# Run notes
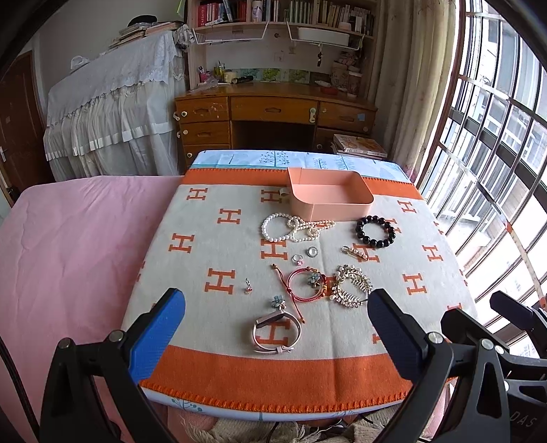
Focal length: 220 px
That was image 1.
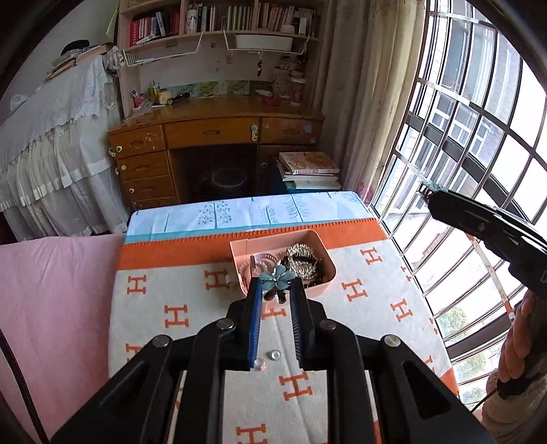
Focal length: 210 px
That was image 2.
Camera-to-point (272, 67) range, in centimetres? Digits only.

112.6

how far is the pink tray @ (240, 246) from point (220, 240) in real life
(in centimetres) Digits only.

7.0

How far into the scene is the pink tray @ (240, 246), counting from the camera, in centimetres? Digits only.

40.6

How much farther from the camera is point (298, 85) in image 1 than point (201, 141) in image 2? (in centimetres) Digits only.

30.9

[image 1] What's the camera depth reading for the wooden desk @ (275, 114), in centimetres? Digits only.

111.7

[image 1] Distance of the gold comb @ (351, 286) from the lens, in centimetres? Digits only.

32.7

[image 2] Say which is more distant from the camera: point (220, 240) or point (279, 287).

point (220, 240)

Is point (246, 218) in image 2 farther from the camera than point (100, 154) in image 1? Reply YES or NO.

NO

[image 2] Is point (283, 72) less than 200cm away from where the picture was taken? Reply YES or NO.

YES

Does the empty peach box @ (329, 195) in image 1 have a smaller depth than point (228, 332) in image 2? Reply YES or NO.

NO

